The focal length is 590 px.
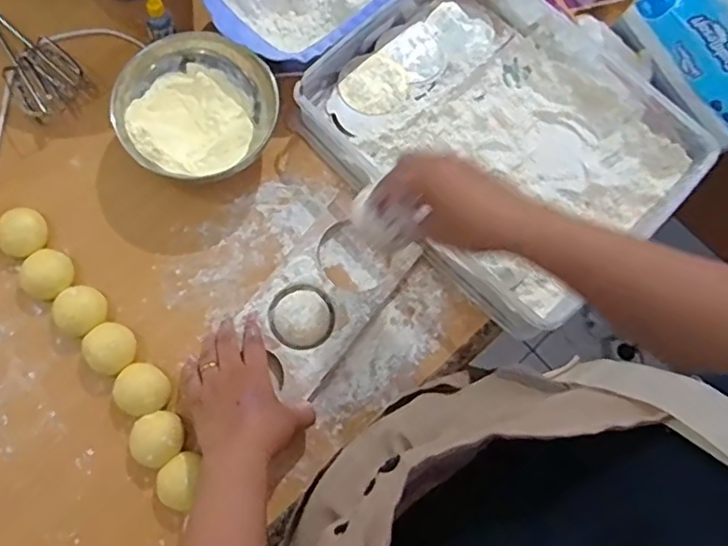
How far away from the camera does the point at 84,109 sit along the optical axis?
0.636 metres

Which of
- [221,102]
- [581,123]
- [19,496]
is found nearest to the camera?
[19,496]

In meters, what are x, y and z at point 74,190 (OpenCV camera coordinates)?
(-0.320, -0.091, 0.613)

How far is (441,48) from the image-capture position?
0.692 meters

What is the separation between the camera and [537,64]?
72.2 centimetres

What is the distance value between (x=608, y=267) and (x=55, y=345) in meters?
0.506

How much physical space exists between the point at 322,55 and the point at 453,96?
0.158 metres

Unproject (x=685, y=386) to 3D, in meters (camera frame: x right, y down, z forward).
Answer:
(0.120, 0.043, 0.250)

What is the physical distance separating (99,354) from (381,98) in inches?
15.93

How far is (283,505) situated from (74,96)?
49.4 cm

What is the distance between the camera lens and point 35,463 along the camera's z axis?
0.540m

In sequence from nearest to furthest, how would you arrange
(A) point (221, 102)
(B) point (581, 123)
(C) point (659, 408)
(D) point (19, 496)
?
1. (C) point (659, 408)
2. (D) point (19, 496)
3. (A) point (221, 102)
4. (B) point (581, 123)

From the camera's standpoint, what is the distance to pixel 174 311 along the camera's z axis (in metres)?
0.603

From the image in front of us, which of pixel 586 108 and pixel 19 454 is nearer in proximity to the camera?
pixel 19 454

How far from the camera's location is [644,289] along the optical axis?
445mm

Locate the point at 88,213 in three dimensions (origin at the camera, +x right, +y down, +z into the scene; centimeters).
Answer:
(-30.1, -6.5, 60.9)

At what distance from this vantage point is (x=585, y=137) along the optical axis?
69.8 cm

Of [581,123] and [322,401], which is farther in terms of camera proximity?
[581,123]

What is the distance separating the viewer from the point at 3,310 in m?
0.569

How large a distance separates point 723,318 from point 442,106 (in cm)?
36.0

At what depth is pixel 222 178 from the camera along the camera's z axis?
24.33 inches

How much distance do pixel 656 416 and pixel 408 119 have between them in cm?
47.3
